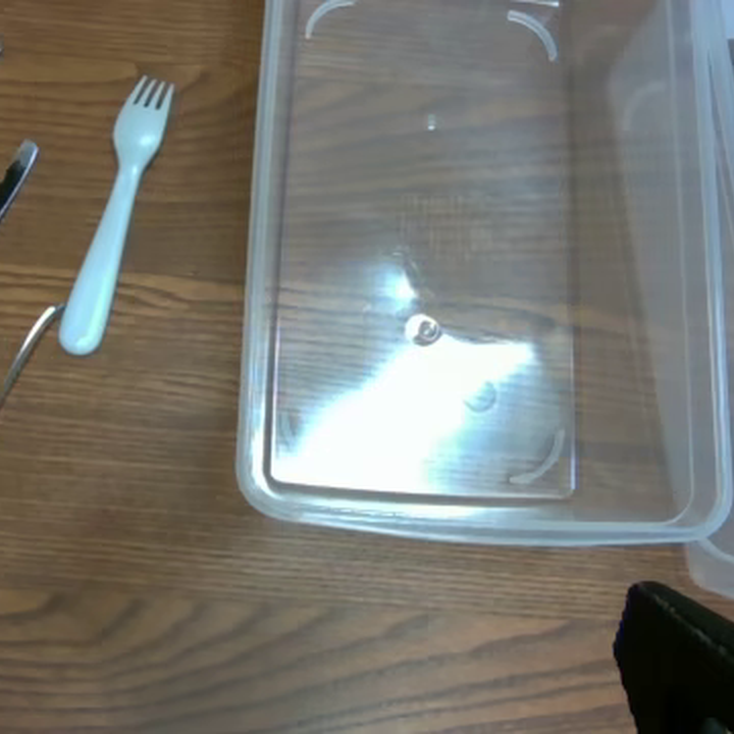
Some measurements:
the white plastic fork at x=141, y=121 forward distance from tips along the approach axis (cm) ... 30.7
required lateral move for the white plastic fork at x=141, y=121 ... left
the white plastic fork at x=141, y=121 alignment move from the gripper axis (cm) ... left: 8.6, then up: 3.6
